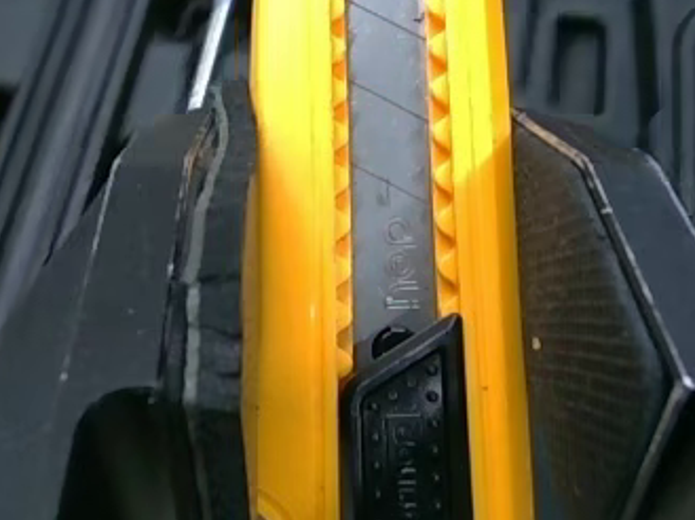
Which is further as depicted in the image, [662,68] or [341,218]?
[662,68]

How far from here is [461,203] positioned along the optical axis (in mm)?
86

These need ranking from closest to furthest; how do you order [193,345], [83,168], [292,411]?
1. [193,345]
2. [292,411]
3. [83,168]

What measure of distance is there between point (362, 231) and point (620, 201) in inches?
1.13

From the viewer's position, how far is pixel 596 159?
0.074 meters

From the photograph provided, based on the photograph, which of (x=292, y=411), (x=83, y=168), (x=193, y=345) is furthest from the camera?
(x=83, y=168)

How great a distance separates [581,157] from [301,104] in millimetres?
30

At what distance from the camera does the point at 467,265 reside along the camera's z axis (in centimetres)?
8.5

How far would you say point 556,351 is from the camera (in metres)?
0.076

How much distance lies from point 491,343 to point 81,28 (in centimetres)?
13.3

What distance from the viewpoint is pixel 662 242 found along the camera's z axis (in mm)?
66

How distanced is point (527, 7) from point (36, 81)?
11.6 centimetres

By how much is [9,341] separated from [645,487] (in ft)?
0.157

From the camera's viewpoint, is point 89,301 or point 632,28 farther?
point 632,28

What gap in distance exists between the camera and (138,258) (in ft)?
0.206

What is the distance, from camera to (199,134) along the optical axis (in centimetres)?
8.3

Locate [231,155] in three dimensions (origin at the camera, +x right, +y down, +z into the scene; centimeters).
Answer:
(-1.1, -1.0, 7.9)

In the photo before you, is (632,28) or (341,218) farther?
(632,28)

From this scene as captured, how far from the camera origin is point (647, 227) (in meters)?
0.067

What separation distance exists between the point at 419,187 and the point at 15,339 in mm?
45

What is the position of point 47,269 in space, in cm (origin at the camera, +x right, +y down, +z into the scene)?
(-2.3, 0.1, 6.5)

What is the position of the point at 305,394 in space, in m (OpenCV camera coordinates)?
(-0.004, 0.013, 0.081)

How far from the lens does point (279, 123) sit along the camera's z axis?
87mm
